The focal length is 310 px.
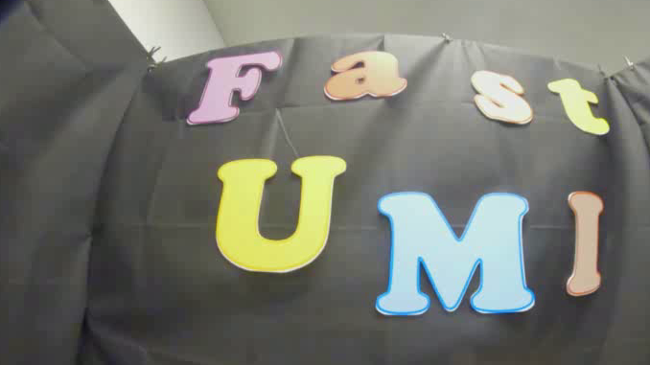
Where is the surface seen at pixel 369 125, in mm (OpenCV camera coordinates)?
(96, -150, 678)

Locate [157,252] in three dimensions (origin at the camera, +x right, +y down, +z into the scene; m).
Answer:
(-0.430, 0.175, 0.680)

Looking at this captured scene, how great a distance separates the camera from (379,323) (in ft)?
1.844

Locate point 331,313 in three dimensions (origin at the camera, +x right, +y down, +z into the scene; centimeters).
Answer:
(0.9, 30.7, 58.2)

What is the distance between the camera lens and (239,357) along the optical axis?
571mm

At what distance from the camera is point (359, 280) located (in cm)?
59.5

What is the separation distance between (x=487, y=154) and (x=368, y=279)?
408 mm

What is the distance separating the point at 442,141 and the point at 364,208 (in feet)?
0.794

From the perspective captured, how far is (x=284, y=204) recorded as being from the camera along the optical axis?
68.3cm

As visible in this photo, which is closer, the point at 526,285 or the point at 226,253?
the point at 526,285

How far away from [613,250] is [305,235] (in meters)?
0.732

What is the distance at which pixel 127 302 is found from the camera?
25.27 inches

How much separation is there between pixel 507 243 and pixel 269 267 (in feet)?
1.676

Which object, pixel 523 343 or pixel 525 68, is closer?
pixel 523 343

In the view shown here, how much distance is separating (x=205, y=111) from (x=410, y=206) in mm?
625

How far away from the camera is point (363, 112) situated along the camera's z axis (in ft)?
2.286

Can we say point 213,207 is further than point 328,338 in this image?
Yes

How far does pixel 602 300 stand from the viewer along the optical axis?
453 millimetres

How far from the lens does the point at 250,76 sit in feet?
2.723

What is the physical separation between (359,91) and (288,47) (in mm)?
309

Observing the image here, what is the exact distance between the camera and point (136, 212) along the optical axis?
0.728 m
